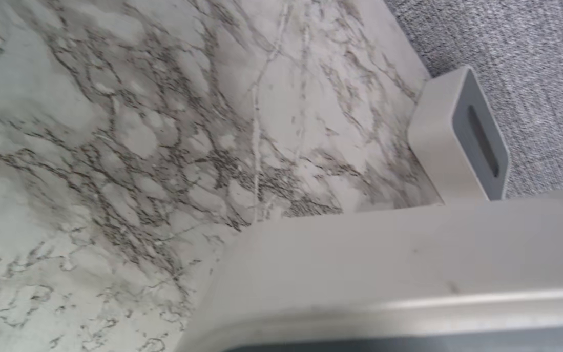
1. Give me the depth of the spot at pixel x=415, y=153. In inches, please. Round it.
About 18 in
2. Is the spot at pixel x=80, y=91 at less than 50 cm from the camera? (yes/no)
Yes
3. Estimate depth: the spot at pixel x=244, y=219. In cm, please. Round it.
About 28 cm
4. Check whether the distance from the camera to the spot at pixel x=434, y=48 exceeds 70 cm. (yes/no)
No
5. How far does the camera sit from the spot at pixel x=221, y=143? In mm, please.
About 278 mm
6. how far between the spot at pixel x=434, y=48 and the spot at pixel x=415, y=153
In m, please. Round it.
About 0.18 m
